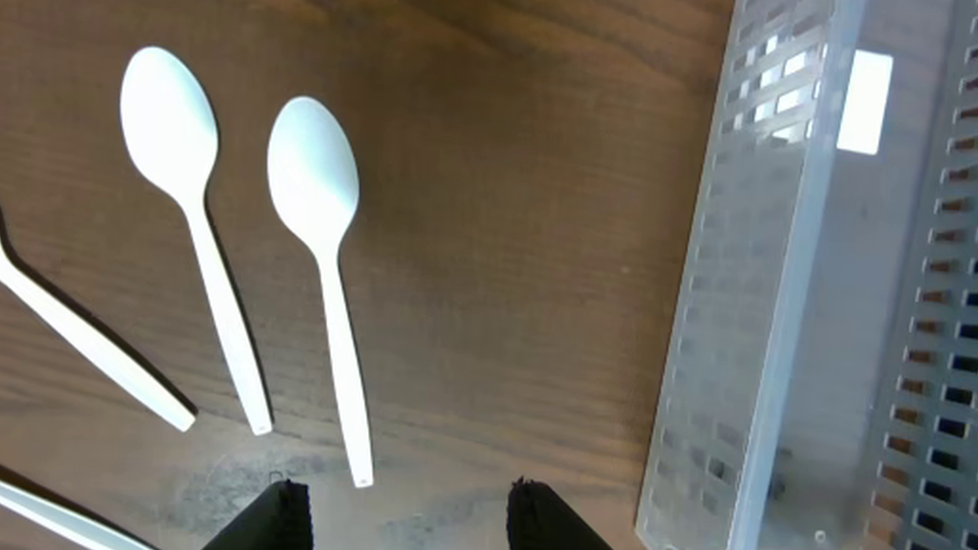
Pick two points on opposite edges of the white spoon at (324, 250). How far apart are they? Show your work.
True size ≈ 17.1 cm
Edges: (299, 97), (364, 485)
Size in the image = sqrt((364 - 299)^2 + (485 - 97)^2) = 393 px
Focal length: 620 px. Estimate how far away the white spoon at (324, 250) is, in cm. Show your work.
Distance from the camera = focal length * true size / size in the image = 620 * 17.1 / 393 = 27.0 cm
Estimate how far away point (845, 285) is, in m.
0.288
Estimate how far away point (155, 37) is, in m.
0.262
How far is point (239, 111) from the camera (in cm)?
26.5
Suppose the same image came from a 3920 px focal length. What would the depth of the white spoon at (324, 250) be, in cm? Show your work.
Distance from the camera = focal length * true size / size in the image = 3920 * 17.1 / 393 = 170.6 cm
